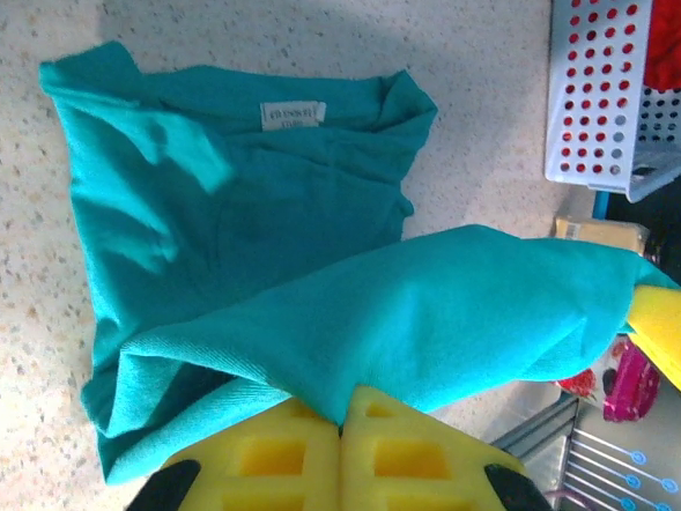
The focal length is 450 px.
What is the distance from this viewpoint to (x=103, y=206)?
0.603 ft

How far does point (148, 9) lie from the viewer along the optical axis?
0.628 ft

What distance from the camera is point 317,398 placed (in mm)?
80

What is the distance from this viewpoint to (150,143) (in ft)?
0.602

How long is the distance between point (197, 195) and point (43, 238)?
6.5 cm

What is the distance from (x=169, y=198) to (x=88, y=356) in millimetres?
82

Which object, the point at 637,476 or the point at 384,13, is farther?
the point at 637,476

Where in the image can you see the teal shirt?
(254, 227)

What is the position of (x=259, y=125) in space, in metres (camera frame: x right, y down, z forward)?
(-0.043, -0.068, 0.235)

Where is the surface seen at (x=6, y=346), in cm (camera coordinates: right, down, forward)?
(-13.7, 3.7, 18.1)

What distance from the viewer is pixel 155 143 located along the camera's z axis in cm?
18.5

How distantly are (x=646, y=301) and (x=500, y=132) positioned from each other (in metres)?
0.237

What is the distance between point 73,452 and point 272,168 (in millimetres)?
165

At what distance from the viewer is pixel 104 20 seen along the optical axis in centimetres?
18.1

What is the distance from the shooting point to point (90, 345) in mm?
203

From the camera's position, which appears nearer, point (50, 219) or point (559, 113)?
point (50, 219)

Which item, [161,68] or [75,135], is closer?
[75,135]

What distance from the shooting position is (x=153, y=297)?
0.201 meters
